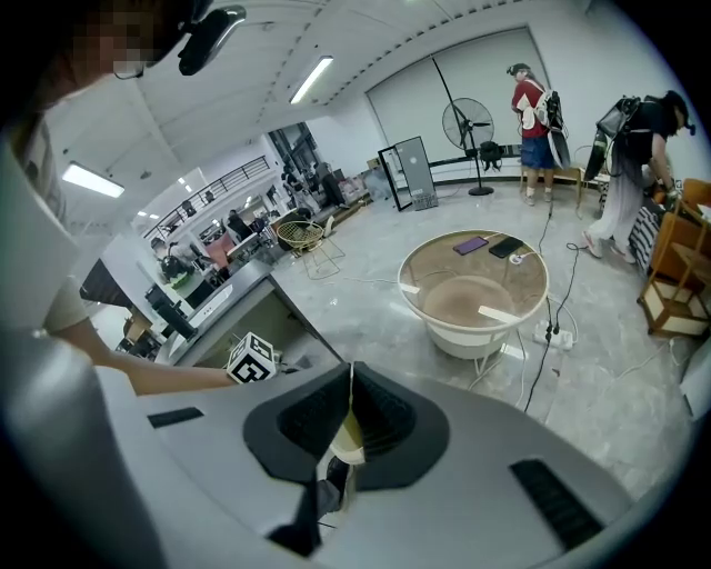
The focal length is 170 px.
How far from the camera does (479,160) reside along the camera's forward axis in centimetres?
229.5

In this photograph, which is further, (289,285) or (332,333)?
(289,285)

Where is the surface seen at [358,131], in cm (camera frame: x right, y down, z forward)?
(2.4, -376.1, 345.1)

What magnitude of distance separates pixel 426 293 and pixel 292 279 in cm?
218.4

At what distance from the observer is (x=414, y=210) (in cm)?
255.6

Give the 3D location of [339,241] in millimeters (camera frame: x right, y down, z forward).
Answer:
(-304, -642, 2794)

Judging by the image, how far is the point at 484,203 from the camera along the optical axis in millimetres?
1856

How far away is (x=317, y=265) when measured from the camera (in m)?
2.438

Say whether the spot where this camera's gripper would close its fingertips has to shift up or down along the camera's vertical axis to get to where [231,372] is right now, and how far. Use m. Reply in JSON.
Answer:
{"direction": "down", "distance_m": 0.114}

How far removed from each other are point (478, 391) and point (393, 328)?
615 mm

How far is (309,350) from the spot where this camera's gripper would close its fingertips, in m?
0.996

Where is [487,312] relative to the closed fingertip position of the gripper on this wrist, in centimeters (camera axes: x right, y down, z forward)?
(41.9, 5.3, 34.4)

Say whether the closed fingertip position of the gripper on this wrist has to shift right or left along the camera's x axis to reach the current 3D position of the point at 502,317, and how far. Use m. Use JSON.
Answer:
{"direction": "right", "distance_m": 0.451}

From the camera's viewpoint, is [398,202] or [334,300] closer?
[334,300]

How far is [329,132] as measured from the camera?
395.5 centimetres

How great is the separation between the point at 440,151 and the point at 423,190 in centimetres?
162.8

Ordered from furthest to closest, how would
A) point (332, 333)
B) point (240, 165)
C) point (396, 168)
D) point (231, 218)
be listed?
point (240, 165) → point (231, 218) → point (396, 168) → point (332, 333)

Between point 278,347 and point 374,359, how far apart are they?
67.0 centimetres

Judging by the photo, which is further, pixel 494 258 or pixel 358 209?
pixel 358 209

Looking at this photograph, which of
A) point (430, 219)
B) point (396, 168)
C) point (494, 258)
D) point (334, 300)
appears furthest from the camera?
point (396, 168)

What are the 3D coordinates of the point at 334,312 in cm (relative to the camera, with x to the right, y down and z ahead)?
(-19.7, 29.5, 145.5)

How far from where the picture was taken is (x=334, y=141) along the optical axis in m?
4.092

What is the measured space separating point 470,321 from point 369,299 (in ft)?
3.221

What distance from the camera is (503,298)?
1.501 ft

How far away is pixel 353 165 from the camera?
434.4 centimetres

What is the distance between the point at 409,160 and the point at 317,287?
7.040 ft

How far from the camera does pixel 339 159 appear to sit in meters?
4.500
